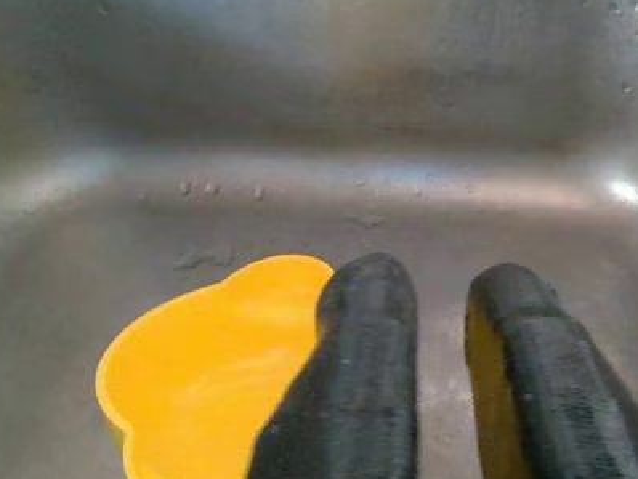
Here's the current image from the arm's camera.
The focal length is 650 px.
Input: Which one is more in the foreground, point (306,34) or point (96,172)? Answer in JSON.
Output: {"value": "point (306,34)"}
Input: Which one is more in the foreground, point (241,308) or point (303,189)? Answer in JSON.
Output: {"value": "point (241,308)"}
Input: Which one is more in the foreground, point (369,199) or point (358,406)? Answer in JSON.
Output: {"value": "point (358,406)"}
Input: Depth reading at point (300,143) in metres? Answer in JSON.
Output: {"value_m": 0.34}
